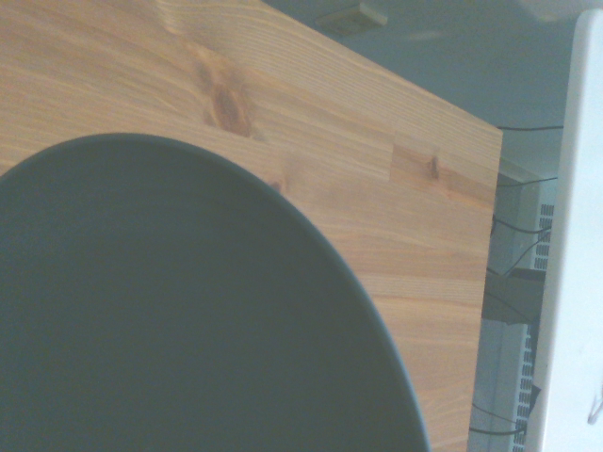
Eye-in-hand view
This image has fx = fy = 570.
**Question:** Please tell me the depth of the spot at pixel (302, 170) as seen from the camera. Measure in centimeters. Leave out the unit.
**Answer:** 40.6

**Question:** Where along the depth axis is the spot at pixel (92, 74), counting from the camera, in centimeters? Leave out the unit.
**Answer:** 29.8

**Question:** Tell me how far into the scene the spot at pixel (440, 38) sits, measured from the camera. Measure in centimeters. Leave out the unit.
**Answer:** 108.4

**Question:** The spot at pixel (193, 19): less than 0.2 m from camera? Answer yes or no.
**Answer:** no

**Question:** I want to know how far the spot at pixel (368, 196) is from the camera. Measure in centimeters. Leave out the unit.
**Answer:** 45.9

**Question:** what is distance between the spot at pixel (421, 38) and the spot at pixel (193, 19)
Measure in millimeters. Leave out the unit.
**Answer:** 845

